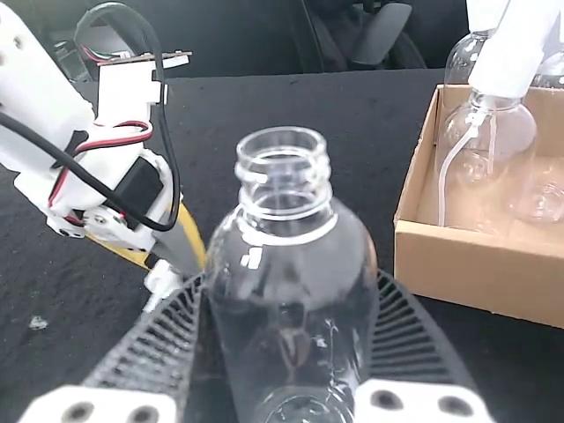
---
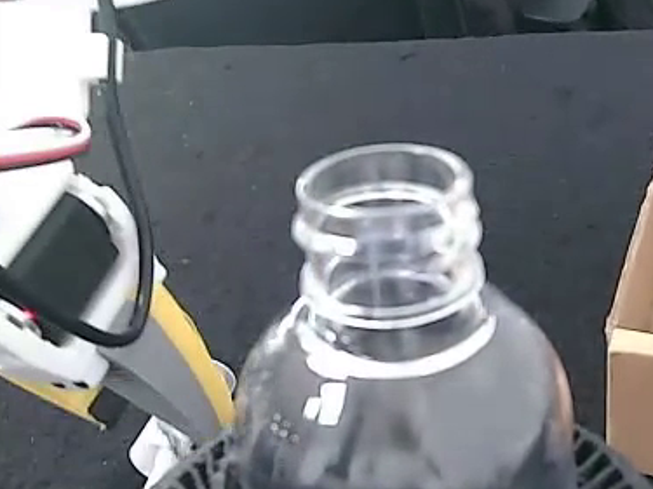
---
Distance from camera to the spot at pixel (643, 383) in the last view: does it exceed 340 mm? No
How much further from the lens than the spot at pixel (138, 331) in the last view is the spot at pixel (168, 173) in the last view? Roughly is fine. It's 183 mm farther away.
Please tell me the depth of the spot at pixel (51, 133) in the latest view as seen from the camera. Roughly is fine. Around 192 mm.
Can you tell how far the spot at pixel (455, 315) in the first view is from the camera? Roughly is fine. It's roughly 209 mm from the lens.
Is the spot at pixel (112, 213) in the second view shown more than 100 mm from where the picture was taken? Yes
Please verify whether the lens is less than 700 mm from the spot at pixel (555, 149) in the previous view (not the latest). Yes
